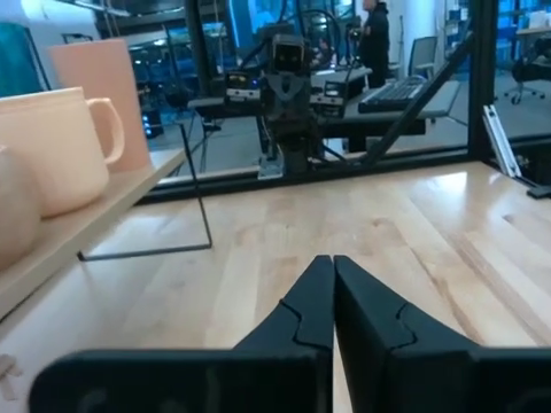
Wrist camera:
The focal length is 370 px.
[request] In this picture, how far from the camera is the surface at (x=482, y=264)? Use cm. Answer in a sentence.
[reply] The distance between the lens and the surface at (x=482, y=264) is 39.5 centimetres.
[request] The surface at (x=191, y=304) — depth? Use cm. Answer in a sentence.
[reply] The surface at (x=191, y=304) sits 41.8 centimetres from the camera.
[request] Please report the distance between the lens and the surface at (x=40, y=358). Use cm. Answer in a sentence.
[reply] The camera is separated from the surface at (x=40, y=358) by 37.3 centimetres.
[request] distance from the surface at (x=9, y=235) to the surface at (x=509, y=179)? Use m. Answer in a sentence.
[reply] Measured in 3D, the distance from the surface at (x=9, y=235) to the surface at (x=509, y=179) is 0.670 metres.
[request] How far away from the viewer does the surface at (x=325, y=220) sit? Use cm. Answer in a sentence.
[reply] From the viewpoint of this photo, the surface at (x=325, y=220) is 56.6 centimetres away.
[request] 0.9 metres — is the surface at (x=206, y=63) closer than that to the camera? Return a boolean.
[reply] False
